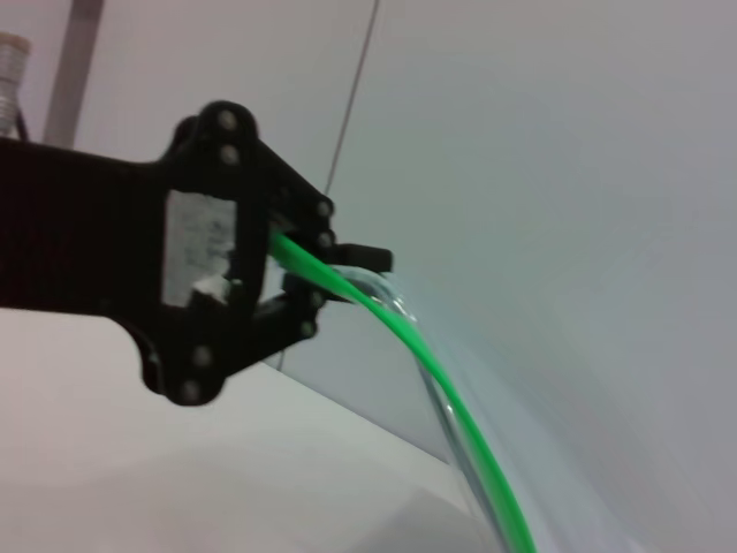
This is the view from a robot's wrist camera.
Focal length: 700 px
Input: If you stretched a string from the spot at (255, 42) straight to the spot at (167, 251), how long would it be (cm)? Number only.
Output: 51.2
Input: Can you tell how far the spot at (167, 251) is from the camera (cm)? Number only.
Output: 17.2
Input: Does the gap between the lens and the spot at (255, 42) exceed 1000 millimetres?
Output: No
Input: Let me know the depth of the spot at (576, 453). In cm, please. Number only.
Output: 45.0
